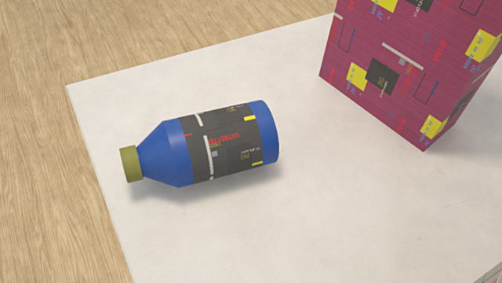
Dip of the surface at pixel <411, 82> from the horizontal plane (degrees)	90
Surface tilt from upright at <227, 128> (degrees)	72
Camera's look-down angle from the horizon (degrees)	51
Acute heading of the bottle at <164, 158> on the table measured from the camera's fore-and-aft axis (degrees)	66
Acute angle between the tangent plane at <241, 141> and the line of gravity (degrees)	47
